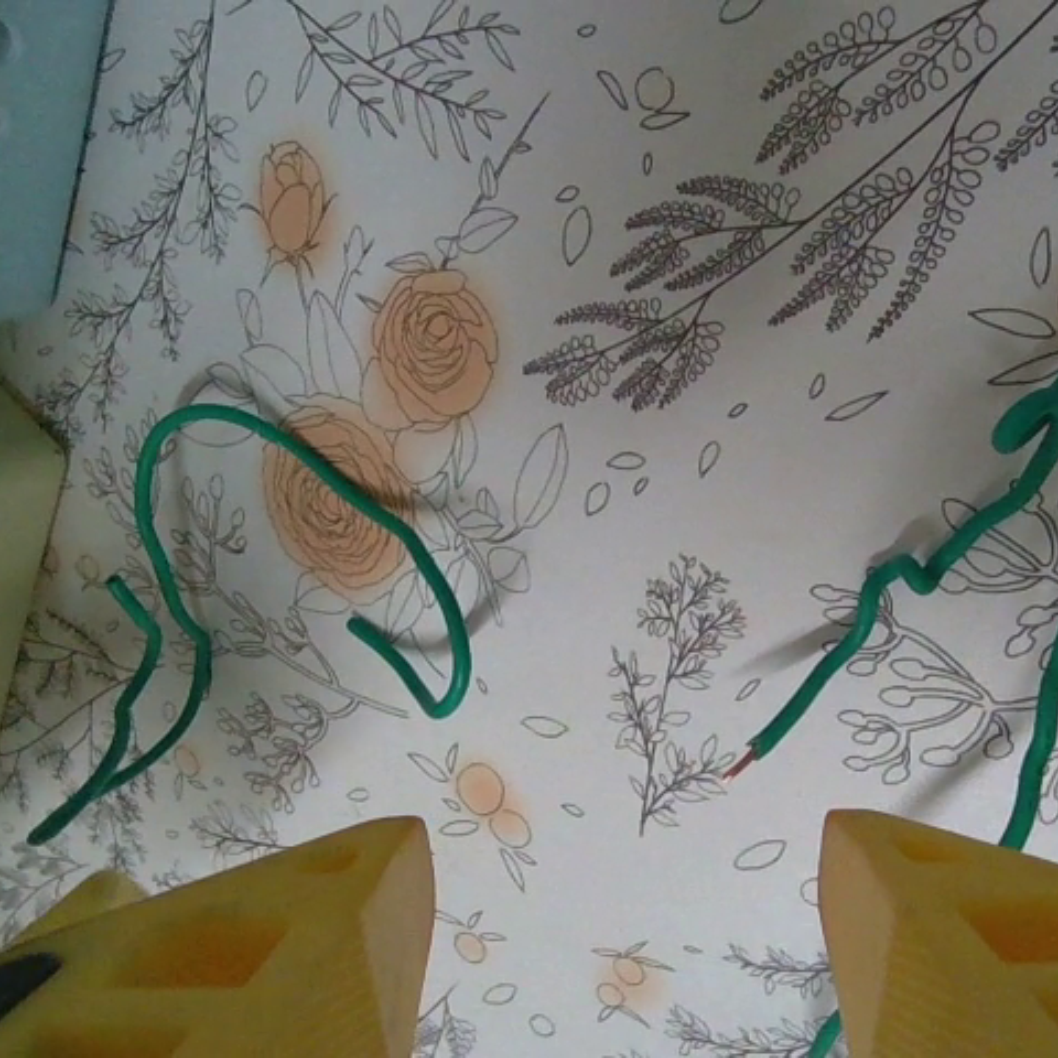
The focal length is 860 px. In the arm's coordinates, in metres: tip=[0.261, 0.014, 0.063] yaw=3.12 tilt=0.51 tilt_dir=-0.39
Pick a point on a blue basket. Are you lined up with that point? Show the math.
Blue basket: at (1, 71)
Where the gripper would land: (776, 672)
Error right in the image ~ -0.137 m
Error up in the image ~ 0.099 m
Image right, in the arm's axes = (cos(yaw), sin(yaw)) = (cos(3.12), sin(3.12)) = (-1.000, 0.022)
Image up, in the arm's axes = (-sin(yaw), cos(yaw)) = (-0.022, -1.000)
Move = error right * image right + error up * image up = -0.137 * (-1.000, 0.022) + 0.099 * (-0.022, -1.000) = (0.135, -0.102) m
Goal = tip + move = (0.261, 0.014) + (0.135, -0.102) = (0.396, -0.088) m
Length of the move = sqrt(0.135**2 + (-0.102)**2) = 0.169 m
Lined up (within 0.02 m)? 0.169 >= 0.02, so no
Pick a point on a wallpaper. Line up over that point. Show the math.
Wallpaper: at (666, 298)
Where the gripper would land: (776, 672)
Error right in the image ~ -0.018 m
Error up in the image ~ 0.058 m
Image right, in the arm's axes = (cos(yaw), sin(yaw)) = (cos(3.12), sin(3.12)) = (-1.000, 0.022)
Image up, in the arm's axes = (-sin(yaw), cos(yaw)) = (-0.022, -1.000)
Move = error right * image right + error up * image up = -0.018 * (-1.000, 0.022) + 0.058 * (-0.022, -1.000) = (0.017, -0.058) m
Goal = tip + move = (0.261, 0.014) + (0.017, -0.058) = (0.278, -0.044) m
Length of the move = sqrt(0.017**2 + (-0.058)**2) = 0.060 m
Lined up before the move (within 0.02 m)? 0.060 >= 0.02, so no
